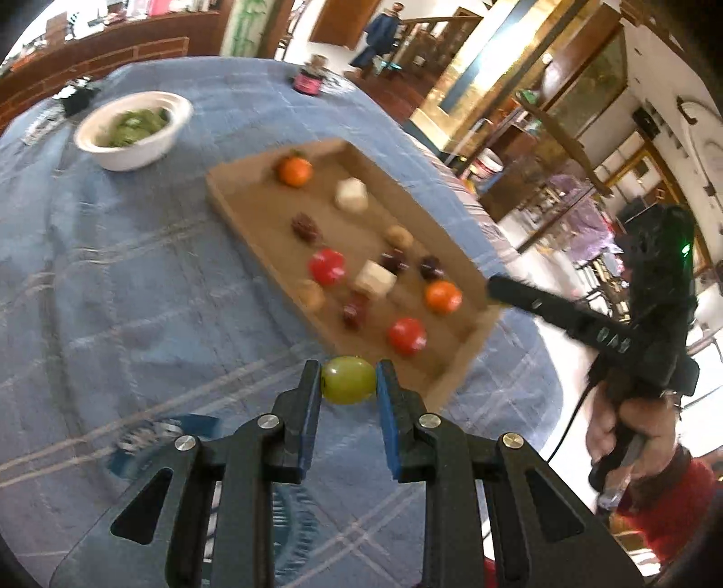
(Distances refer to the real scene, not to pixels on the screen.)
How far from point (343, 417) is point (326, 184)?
10.56 inches

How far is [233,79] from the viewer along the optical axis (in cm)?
38.7

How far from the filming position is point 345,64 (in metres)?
2.759

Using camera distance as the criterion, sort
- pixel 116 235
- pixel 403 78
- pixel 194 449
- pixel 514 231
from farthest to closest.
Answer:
pixel 403 78 → pixel 514 231 → pixel 116 235 → pixel 194 449

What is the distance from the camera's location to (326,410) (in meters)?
0.210

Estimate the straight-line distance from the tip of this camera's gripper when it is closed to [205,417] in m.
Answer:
0.123

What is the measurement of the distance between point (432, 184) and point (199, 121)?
1.262 feet

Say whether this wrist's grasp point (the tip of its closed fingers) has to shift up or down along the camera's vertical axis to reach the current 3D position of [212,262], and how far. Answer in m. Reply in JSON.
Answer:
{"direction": "up", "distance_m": 0.065}

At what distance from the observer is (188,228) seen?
231mm

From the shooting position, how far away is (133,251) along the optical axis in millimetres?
198

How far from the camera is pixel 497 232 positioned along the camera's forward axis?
77.8 cm

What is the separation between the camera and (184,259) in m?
0.218

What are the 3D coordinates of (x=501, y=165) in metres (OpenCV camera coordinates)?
(1.415, -1.201, 2.071)

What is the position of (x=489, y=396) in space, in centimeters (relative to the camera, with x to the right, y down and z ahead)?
(16.3, 11.5, 27.6)

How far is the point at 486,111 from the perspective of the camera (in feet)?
5.135

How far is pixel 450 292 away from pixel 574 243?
353.1cm

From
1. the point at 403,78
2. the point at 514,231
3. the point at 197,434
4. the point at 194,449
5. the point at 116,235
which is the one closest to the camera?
the point at 194,449

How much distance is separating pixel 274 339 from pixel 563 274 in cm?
332.0

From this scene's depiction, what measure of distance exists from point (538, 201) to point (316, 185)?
344.1cm

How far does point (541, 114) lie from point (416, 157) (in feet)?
2.001

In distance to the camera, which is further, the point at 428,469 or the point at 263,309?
the point at 263,309

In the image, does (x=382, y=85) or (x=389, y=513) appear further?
(x=382, y=85)

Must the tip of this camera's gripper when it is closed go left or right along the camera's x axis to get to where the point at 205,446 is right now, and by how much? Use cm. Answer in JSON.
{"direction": "left", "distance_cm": 4.3}

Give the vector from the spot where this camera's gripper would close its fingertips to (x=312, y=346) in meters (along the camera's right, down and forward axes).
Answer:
(-0.029, 0.007, 0.100)

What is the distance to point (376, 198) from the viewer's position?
356 mm

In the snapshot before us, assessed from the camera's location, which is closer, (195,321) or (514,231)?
(195,321)

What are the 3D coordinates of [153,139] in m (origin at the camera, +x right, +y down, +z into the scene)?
(-0.199, -0.161, 0.200)
